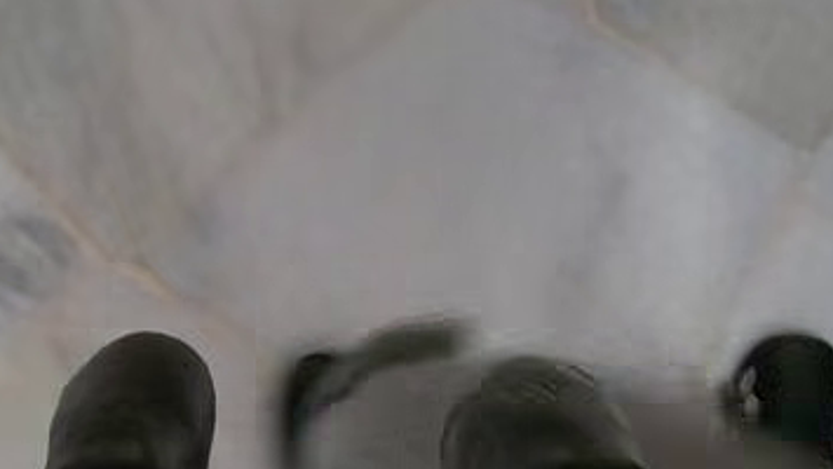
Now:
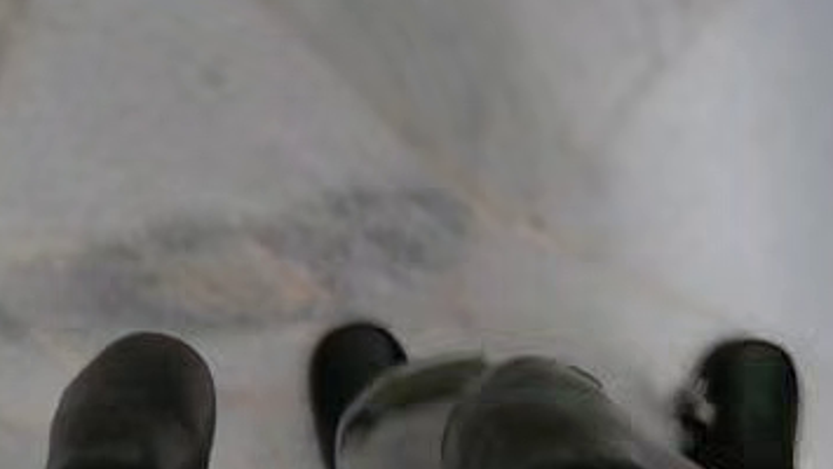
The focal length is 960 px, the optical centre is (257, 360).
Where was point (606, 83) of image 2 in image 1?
[220, 134]
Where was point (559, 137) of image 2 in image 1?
[168, 182]
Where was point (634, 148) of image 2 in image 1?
[242, 201]
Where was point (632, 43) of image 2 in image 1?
[249, 98]
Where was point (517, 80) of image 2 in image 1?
[131, 123]
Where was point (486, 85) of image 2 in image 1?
[101, 125]
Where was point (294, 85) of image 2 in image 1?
out of view
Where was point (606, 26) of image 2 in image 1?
[224, 79]
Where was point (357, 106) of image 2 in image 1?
out of view
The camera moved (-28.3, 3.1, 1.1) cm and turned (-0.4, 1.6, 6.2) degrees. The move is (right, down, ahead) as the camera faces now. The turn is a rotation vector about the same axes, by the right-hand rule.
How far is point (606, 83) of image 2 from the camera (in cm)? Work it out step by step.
In image 1: (220, 134)
Lens distortion: small
Without the rotation = (220, 134) rotated by (0.4, -1.6, -6.2) degrees = (168, 133)
Disparity in x = 168 - 606 = -438 px
Pixels from centre = 168 - 257 = -89 px
Depth = (focal length * move right - pixels from centre * move ahead) / disparity = (960 * (-28.3) - (-89) * 1.1) / (-438) = (-27168 - (-97.9)) / (-438) = -27070.1 / (-438) = 61.8 cm
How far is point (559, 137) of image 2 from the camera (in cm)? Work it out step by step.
In image 1: (168, 182)
Lens distortion: small
Without the rotation = (168, 182) rotated by (0.4, -1.6, -6.2) degrees = (122, 187)
Disparity in x = 122 - 559 = -437 px
Pixels from centre = 122 - 257 = -135 px
Depth = (focal length * move right - pixels from centre * move ahead) / disparity = (960 * (-28.3) - (-135) * 1.1) / (-437) = (-27168 - (-148.5)) / (-437) = -27019.5 / (-437) = 61.8 cm
